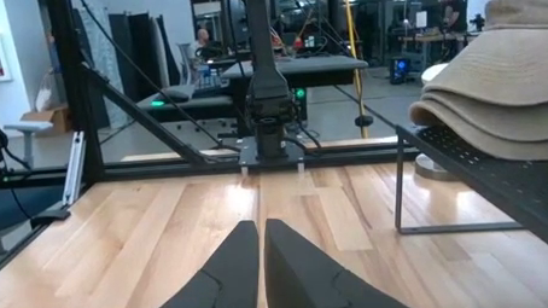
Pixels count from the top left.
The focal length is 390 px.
### How far forward along the tool axis does the tan hat seen at (540,52) sit relative to the gripper's fingertips?
Still 24.3 cm.

### Left or right of the claw is the tan hat seen at (540,52)?
Right for the tan hat seen at (540,52).

